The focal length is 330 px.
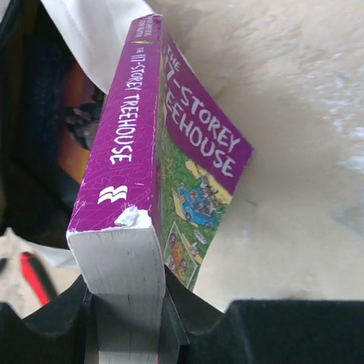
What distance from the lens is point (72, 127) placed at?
13.50 inches

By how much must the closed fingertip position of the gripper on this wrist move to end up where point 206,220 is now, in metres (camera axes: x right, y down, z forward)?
(0.038, -0.014, 0.064)

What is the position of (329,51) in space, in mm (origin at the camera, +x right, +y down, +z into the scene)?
(106, -95, 258)

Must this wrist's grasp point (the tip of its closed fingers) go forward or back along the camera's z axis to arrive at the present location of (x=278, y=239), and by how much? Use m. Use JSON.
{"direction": "forward", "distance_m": 0.134}

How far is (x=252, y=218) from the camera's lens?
292mm

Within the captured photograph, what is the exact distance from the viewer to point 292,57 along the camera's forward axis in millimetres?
273

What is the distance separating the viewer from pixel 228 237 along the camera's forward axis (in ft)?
1.003

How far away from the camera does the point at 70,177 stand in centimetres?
35.5

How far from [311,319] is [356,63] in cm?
25.6

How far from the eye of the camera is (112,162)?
0.338 ft

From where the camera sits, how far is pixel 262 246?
28.7 cm

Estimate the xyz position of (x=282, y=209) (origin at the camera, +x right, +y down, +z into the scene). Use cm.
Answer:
(7.9, 2.2, 27.7)

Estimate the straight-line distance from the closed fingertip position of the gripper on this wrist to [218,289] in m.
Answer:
0.188

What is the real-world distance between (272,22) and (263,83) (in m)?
0.050

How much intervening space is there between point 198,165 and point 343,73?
0.432ft

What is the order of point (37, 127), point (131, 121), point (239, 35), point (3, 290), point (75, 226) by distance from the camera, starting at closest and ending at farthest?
point (75, 226), point (131, 121), point (239, 35), point (37, 127), point (3, 290)

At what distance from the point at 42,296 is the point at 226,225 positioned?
0.328 meters

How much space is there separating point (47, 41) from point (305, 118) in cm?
25.7

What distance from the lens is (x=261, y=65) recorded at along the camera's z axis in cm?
28.9

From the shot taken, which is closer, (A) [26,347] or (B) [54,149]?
(A) [26,347]

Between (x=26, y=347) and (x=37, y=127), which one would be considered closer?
(x=26, y=347)

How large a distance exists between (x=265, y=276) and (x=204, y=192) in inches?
4.64

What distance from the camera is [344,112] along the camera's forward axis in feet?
0.824

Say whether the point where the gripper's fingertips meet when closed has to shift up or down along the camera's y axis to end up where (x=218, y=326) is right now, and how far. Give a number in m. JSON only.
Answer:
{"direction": "up", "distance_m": 0.019}

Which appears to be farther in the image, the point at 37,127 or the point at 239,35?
the point at 37,127

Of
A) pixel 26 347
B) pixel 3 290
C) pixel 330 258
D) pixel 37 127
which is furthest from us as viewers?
pixel 3 290

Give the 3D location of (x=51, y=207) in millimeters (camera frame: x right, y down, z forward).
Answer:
(-147, 29, 355)
